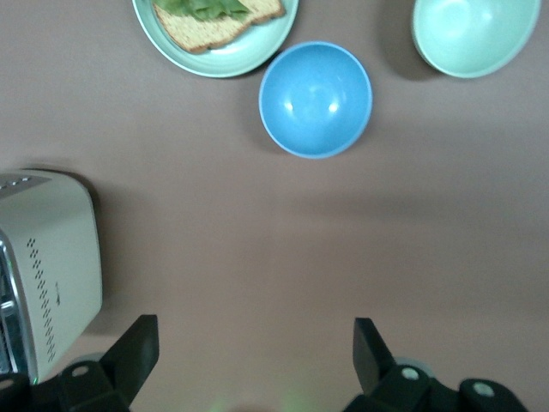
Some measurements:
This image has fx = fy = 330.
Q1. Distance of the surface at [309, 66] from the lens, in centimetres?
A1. about 42.0 centimetres

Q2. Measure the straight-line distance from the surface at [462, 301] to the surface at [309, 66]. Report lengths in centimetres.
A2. about 44.7 centimetres

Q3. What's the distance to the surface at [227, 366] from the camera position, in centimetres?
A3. about 59.8 centimetres

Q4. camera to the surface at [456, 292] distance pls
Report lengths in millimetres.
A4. about 543 millimetres

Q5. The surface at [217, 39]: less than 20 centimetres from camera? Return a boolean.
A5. false

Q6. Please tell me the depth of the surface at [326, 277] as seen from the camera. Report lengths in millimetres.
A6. about 537 millimetres

